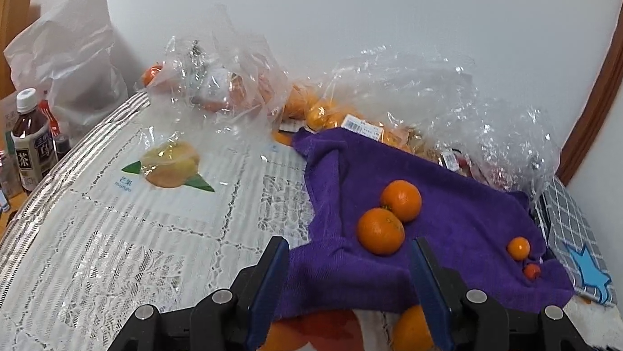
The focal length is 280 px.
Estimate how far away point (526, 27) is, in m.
0.447
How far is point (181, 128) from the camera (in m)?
0.247
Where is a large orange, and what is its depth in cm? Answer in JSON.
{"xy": [379, 230], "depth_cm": 21.9}
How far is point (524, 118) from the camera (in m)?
0.375
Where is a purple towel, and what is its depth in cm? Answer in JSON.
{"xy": [467, 222], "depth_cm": 34.2}
